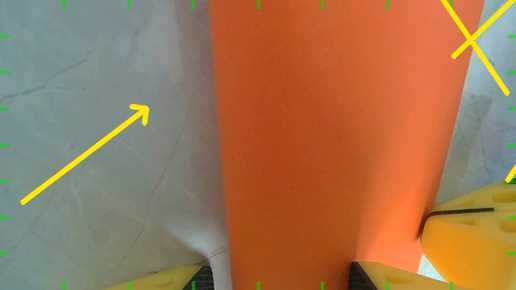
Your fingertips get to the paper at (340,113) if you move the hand 16mm to the right, 43mm up and 11mm forward.
